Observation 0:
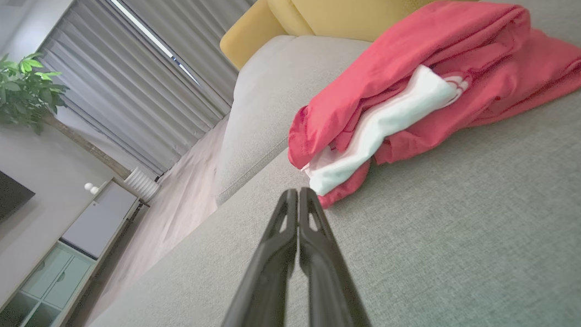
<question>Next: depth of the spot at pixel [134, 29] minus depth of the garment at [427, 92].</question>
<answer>Seen from the camera, the spot at pixel [134, 29] lies further off than the garment at [427, 92] by about 303 centimeters.</answer>
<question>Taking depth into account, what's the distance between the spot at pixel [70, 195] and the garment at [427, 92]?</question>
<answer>The spot at pixel [70, 195] and the garment at [427, 92] are 342 centimeters apart.</answer>
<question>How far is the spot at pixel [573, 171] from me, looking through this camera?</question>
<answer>The scene depth at the spot at pixel [573, 171] is 14 centimeters.</answer>
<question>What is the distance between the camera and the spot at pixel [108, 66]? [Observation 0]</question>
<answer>The spot at pixel [108, 66] sits 334 centimeters from the camera.</answer>
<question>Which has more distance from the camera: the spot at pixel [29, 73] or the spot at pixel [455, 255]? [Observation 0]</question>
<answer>Between the spot at pixel [455, 255] and the spot at pixel [29, 73], the greater distance from the camera belongs to the spot at pixel [29, 73].</answer>
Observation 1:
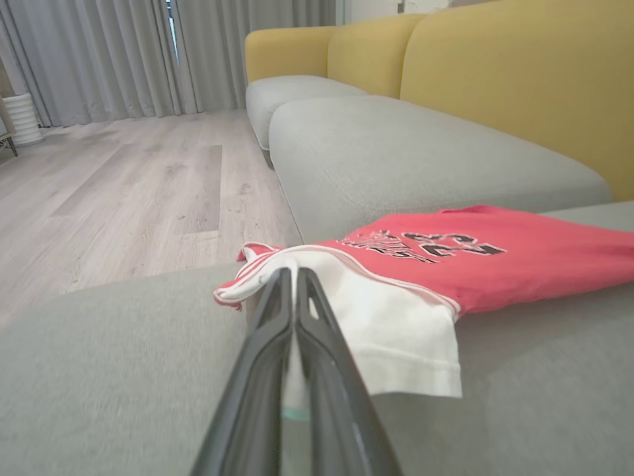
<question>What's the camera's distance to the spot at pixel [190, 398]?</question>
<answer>The distance between the lens and the spot at pixel [190, 398] is 20 centimeters.</answer>
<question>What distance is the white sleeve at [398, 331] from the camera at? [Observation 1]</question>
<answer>The scene depth at the white sleeve at [398, 331] is 16 centimeters.</answer>
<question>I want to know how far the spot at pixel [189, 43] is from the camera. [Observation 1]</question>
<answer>The spot at pixel [189, 43] sits 295 centimeters from the camera.</answer>
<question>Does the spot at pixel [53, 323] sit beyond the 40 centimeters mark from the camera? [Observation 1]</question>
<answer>No</answer>
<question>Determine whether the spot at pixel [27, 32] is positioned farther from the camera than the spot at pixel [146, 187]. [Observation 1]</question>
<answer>Yes</answer>
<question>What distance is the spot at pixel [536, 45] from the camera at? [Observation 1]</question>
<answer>The z-distance from the camera to the spot at pixel [536, 45] is 84 centimeters.</answer>
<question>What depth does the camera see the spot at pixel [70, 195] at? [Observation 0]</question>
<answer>Relative to the camera, the spot at pixel [70, 195] sits at a depth of 269 centimeters.</answer>
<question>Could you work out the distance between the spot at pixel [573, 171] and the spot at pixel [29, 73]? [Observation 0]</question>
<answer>A straight line from the spot at pixel [573, 171] to the spot at pixel [29, 73] would be 383 centimeters long.</answer>
